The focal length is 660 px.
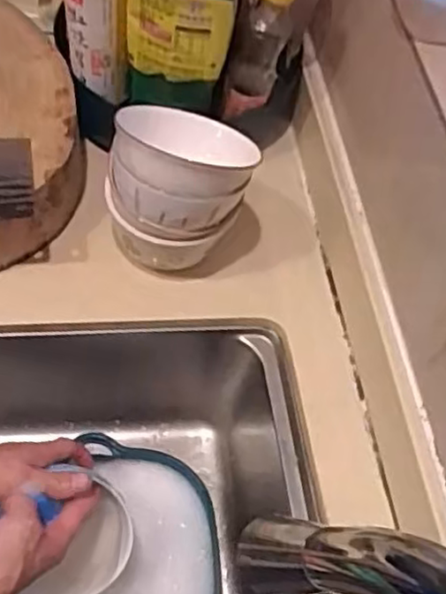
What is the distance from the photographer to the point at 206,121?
25.84 inches

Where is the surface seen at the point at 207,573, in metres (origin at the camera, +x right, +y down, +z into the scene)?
(-0.014, 0.278, 0.624)

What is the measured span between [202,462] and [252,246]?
26.1cm

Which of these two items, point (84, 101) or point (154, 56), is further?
point (84, 101)

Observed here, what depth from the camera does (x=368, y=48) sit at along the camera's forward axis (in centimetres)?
73.1

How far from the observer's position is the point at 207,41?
0.638 metres

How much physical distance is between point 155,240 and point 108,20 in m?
0.213

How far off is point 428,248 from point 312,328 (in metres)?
0.176

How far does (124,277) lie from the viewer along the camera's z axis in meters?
0.684

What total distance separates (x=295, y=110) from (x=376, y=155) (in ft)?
0.365

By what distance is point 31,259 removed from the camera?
667mm

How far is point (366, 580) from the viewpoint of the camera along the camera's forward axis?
0.768 feet

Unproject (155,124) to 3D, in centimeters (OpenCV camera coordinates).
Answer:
(-6.6, -15.1, 64.3)

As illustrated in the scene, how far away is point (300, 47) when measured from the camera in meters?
0.780

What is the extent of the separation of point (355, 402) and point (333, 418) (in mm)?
27

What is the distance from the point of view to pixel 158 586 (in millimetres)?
614

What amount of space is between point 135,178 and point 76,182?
0.150m

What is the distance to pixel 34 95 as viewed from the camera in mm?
683

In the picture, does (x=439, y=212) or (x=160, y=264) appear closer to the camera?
(x=160, y=264)

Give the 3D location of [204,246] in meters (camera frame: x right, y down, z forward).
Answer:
(-0.021, -0.041, 0.637)

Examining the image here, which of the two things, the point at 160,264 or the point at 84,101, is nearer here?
the point at 160,264
